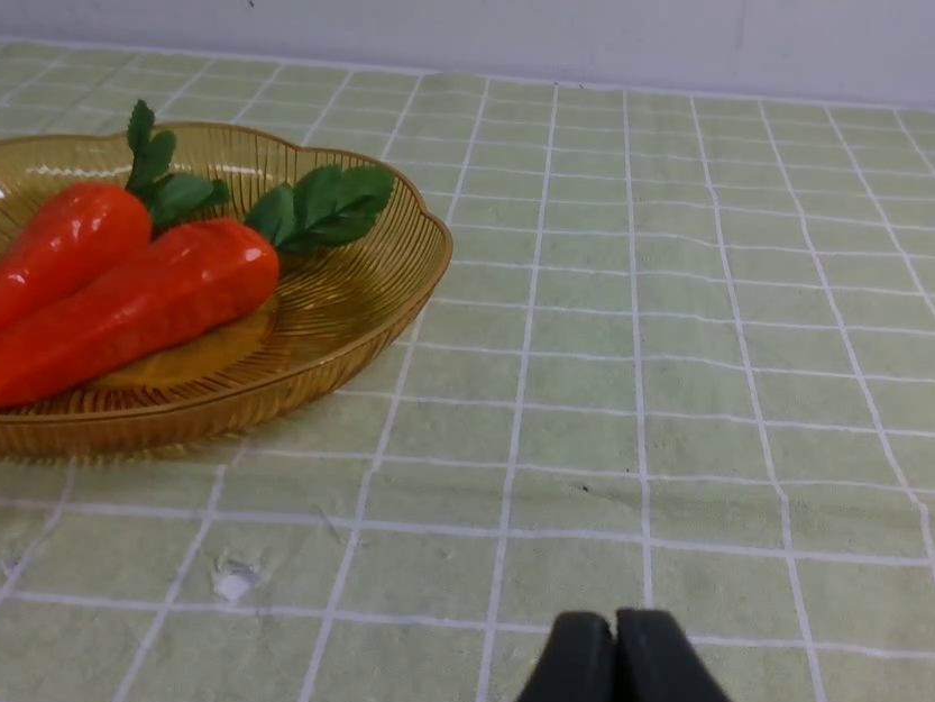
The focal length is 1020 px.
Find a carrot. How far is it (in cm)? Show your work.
Pixel: (188, 284)
Opposite edges: (138, 253), (180, 344)
Size in pixels = sqrt((180 - 138)^2 + (344 - 253)^2) = 100 px
True size ≈ 3.8 cm
Distance from the camera = focal length * true size / size in pixels = 1020 * 3.8 / 100 = 38.8 cm
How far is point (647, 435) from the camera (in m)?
0.39
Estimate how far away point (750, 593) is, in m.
0.32
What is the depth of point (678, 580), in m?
0.33
